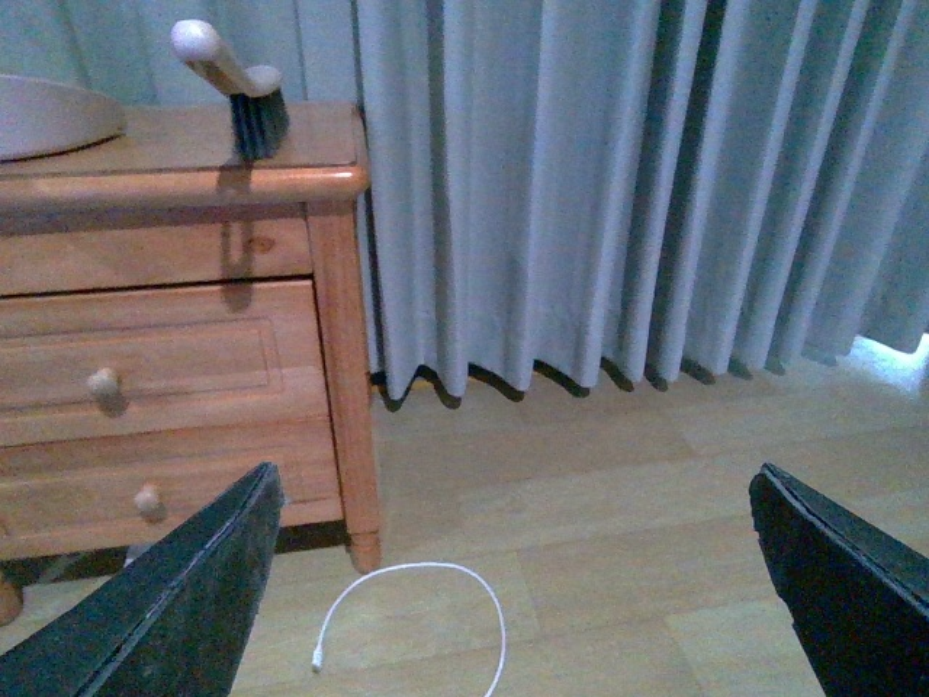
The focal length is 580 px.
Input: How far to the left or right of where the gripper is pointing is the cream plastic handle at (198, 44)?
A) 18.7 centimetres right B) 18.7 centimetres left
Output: B)
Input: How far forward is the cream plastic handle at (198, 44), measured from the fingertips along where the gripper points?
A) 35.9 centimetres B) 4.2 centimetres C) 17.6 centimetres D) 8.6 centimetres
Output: A)
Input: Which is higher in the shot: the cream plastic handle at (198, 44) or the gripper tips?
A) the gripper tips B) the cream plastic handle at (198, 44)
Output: B)
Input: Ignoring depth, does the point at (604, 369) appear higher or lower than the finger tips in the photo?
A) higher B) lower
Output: A)
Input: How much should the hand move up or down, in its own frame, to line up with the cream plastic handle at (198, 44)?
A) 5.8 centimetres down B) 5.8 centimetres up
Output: B)
